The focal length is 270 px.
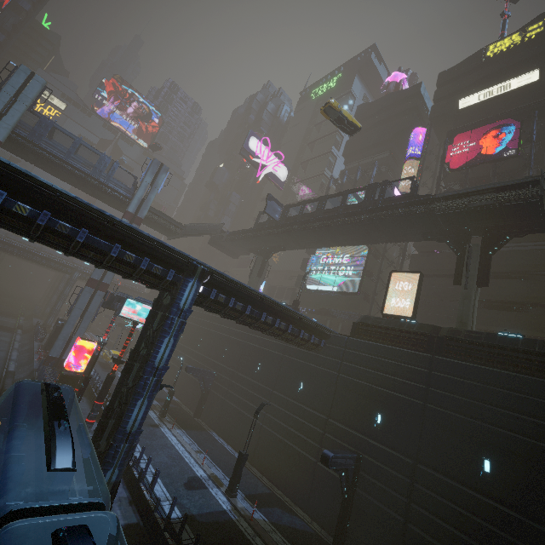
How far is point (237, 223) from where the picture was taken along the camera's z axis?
77250mm

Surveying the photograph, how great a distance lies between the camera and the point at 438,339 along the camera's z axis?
56.3 ft

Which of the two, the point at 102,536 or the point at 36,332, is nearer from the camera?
the point at 102,536

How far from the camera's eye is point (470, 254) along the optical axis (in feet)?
65.9

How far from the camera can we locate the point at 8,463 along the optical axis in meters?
7.47

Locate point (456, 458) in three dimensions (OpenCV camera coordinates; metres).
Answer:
(9.56, 9.64, 14.12)

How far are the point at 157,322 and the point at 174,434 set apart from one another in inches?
518

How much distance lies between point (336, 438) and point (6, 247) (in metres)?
57.9

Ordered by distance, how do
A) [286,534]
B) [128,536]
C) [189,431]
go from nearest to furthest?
1. [128,536]
2. [286,534]
3. [189,431]

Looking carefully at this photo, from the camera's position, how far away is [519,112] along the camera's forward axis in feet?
97.9

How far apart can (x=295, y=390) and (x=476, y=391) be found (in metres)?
12.6

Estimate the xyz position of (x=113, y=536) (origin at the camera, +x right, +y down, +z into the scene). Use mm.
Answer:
(-6575, 10911, 11281)

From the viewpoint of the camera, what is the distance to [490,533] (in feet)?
40.0

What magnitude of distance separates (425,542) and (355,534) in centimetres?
400

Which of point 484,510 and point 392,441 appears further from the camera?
point 392,441

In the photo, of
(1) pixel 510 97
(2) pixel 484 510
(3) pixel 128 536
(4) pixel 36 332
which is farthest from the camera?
(4) pixel 36 332

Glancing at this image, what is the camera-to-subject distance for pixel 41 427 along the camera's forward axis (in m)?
11.2

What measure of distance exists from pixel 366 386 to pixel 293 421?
6.74 m

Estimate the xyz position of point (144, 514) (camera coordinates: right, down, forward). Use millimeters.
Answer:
(-5963, 11273, 12680)

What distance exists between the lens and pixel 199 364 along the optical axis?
33.4 meters

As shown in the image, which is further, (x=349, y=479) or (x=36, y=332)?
(x=36, y=332)

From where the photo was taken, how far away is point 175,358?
38.0m

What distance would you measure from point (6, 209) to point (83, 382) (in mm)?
17409
